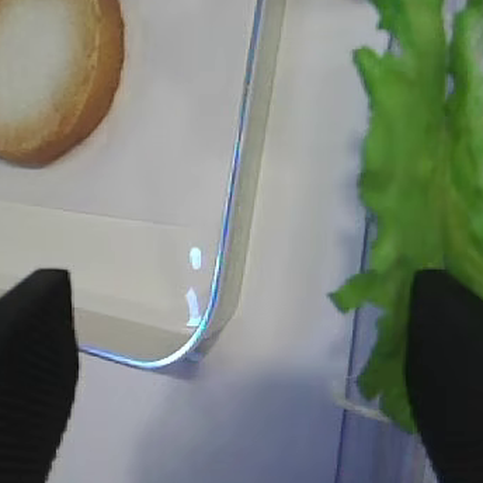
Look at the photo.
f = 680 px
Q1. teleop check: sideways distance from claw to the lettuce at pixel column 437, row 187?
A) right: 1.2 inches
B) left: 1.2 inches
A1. A

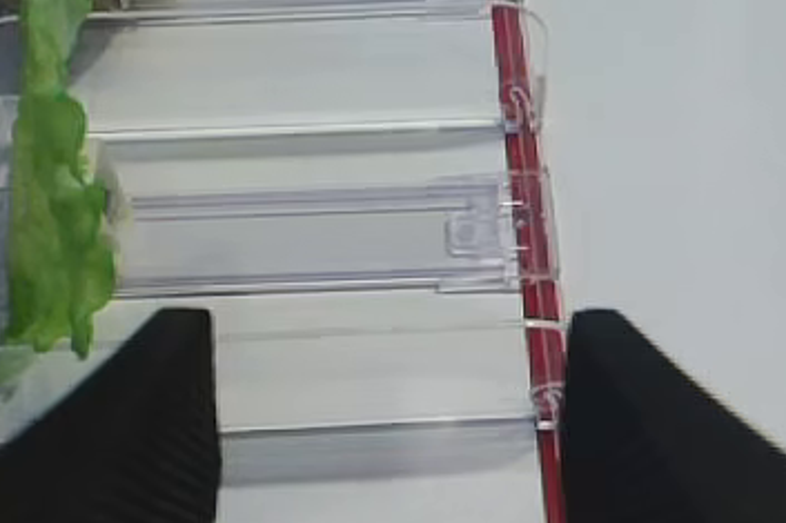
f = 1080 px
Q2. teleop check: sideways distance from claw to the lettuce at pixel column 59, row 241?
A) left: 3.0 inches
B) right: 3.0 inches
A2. A

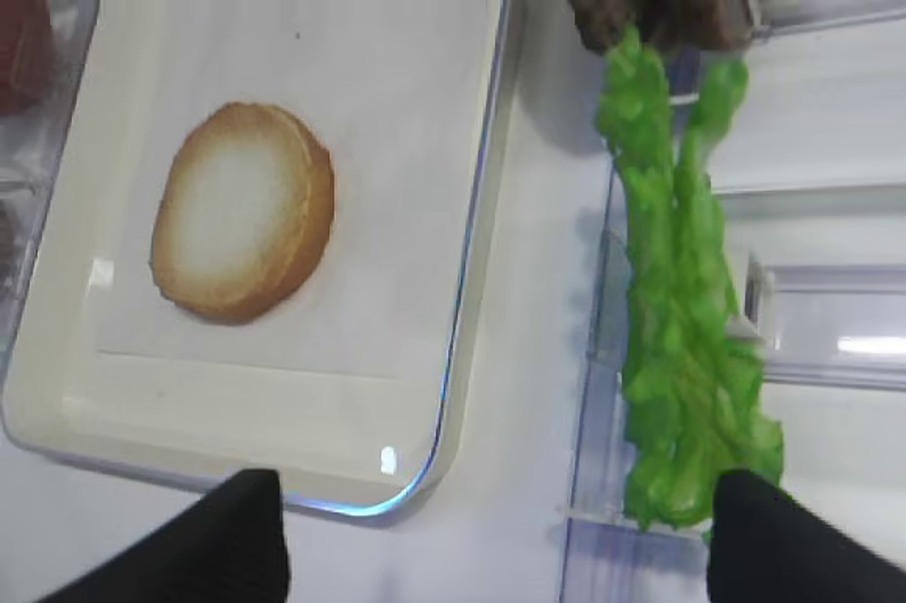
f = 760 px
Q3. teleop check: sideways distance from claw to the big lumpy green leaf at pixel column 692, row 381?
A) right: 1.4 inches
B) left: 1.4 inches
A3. A

